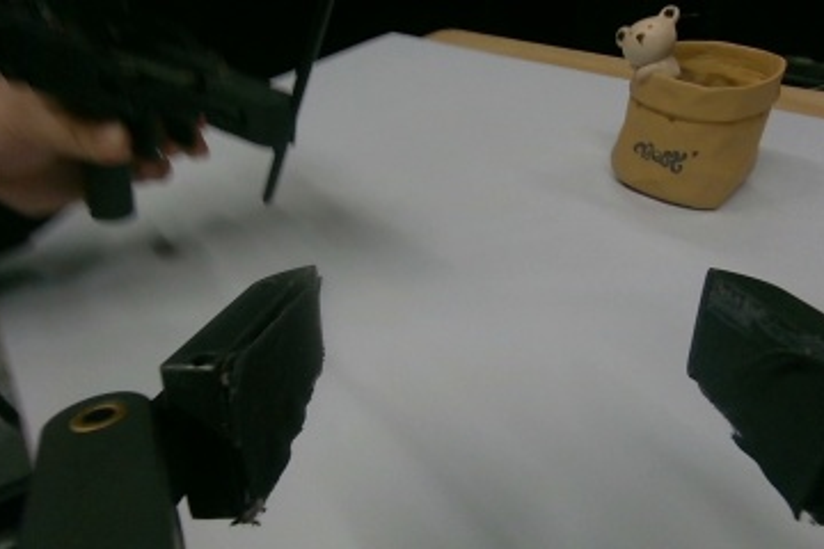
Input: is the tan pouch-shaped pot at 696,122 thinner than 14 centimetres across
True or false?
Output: true
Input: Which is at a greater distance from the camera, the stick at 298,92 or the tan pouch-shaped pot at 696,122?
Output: The tan pouch-shaped pot, I'd say.
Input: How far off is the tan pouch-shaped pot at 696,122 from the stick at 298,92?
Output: Roughly 20.7 centimetres.
